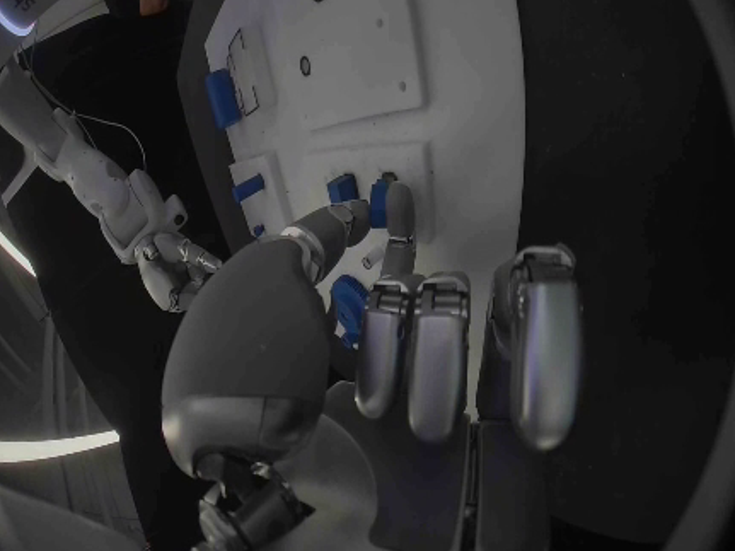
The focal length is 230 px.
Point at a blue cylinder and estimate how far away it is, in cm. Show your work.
Position in the image: (217, 84)
Endpoints: (216, 72), (229, 125)
Size in the image = sqrt((229 - 216)^2 + (125 - 72)^2) = 55 px
Actual size ≈ 6.1 cm
Distance = focal length * actual size / size in the image = 230 * 6.1 / 55 = 25.5 cm
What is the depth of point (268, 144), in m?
0.250
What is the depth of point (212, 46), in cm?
26.1
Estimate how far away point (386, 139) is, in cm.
14.1
